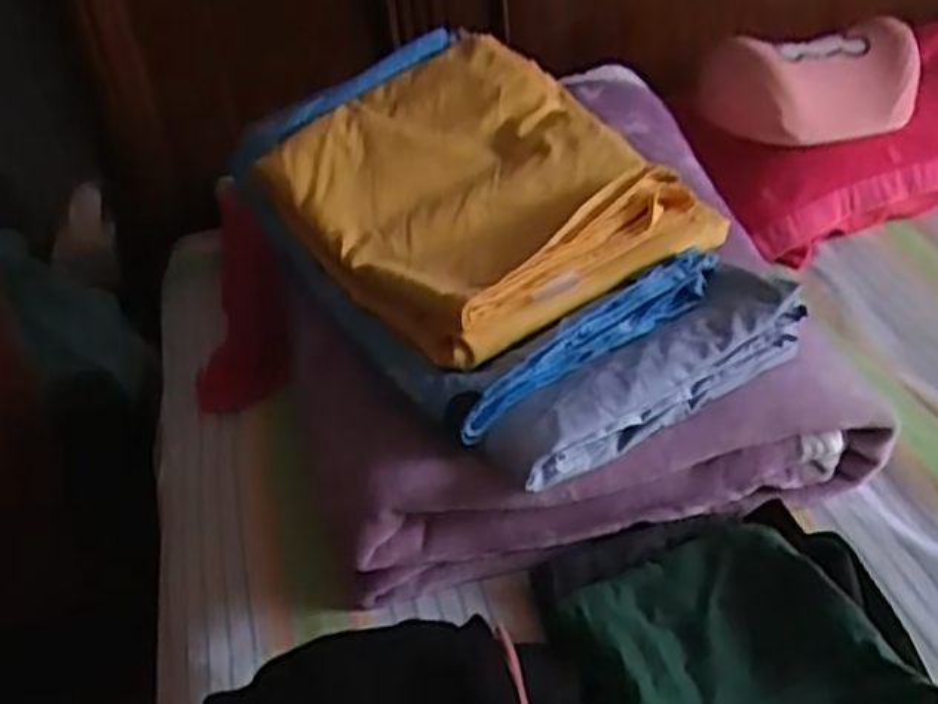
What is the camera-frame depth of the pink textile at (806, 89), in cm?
127.3
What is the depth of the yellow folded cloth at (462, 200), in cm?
96.5
